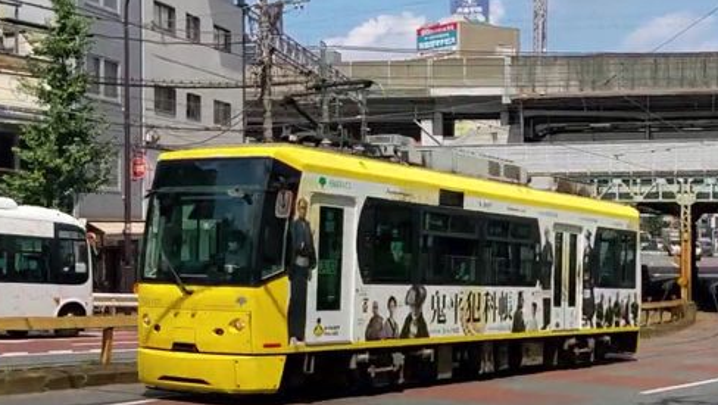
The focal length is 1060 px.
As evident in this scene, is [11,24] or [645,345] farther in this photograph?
[11,24]

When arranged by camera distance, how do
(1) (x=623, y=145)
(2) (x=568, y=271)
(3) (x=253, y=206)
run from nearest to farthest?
(3) (x=253, y=206) → (2) (x=568, y=271) → (1) (x=623, y=145)

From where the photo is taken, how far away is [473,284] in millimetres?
16531

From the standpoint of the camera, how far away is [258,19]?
36.2 meters

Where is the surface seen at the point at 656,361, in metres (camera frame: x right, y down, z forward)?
(6.37, 3.40, 22.35)

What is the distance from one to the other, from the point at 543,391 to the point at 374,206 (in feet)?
13.4

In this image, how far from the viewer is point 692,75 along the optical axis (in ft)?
189

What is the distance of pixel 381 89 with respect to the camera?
198 ft

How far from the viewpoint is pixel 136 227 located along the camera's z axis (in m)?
38.1

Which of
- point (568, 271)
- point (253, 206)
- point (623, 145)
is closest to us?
point (253, 206)

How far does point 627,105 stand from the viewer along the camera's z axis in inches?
2330

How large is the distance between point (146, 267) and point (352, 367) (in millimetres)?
3054

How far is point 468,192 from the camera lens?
1654 centimetres

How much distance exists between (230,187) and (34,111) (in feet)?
74.2

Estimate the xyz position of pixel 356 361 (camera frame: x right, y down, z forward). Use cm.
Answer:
(-3, 215, 1422)

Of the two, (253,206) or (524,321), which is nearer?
(253,206)

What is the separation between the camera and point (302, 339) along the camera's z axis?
514 inches

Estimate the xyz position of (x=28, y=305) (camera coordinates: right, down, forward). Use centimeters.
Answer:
(-817, 255, 2623)

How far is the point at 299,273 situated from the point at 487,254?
4831 mm

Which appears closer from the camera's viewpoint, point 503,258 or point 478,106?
point 503,258

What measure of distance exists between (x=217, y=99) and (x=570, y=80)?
69.5ft

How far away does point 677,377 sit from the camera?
61.0 ft

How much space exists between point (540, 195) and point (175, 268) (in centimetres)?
800
